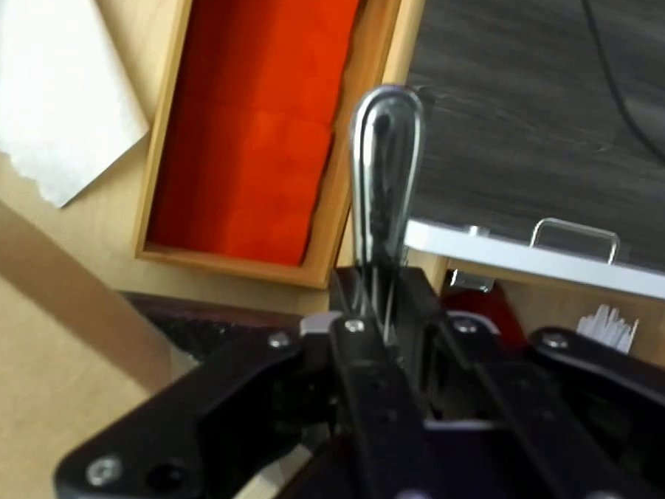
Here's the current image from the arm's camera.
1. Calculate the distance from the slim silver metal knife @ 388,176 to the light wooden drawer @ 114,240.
It's about 32.7 centimetres.
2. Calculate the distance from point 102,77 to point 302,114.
It's about 15.8 centimetres.
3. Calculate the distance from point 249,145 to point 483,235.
It's about 20.3 centimetres.
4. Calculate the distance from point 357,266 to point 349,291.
It's about 1.6 centimetres.
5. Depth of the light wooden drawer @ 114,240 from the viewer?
It's roughly 42.3 centimetres from the lens.
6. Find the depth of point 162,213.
About 42.4 centimetres.
